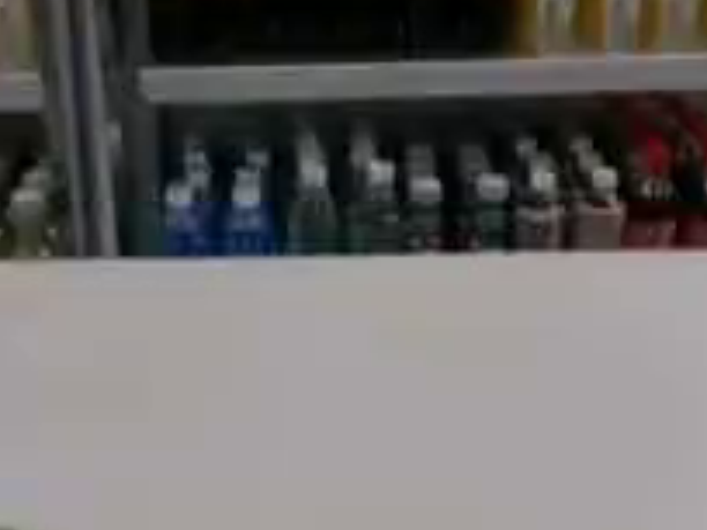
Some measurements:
Q1. Judging by depth only, is pixel (32, 22) nearer to the viewer than pixel (91, 313)? True or false?
A1. False.

Q2. the camera and pixel (154, 216) less than 90 centimetres apart? True or false?
A2. False.

Q3. What is the depth value of pixel (597, 372)? Report lengths in centimetres.
A3. 54.6 centimetres.

